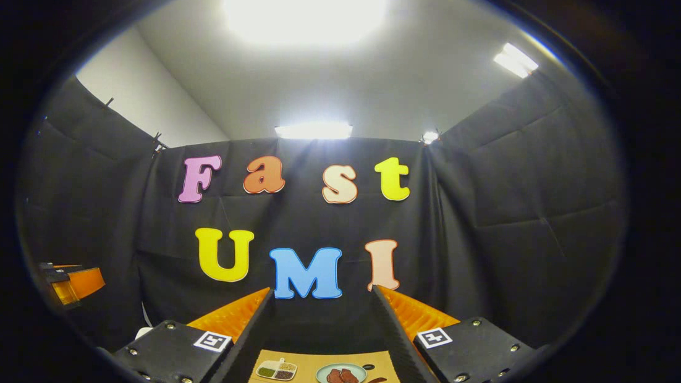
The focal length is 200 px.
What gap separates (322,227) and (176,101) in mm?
2485

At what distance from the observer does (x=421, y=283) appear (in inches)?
32.84

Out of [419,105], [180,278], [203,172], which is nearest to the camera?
[180,278]

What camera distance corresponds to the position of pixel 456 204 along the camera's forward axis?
833 mm

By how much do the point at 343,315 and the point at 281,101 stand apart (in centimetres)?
263.5

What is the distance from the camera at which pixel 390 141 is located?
3.801 ft

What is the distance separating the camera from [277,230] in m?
0.876

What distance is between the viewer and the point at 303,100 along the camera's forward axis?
90.86 inches

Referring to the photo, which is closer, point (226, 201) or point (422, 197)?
point (226, 201)

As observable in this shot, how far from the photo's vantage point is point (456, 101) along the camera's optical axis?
2124mm

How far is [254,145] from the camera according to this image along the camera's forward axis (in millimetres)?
1030

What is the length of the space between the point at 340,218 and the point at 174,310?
3.637 feet

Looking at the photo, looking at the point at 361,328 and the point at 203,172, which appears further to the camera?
the point at 203,172

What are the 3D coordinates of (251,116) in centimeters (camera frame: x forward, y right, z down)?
(248.9, -125.5, -127.0)

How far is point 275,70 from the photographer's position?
170.1 centimetres

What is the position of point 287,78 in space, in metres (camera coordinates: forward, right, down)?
(1.874, -0.555, -1.484)

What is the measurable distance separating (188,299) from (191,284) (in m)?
0.115

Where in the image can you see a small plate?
(341, 375)
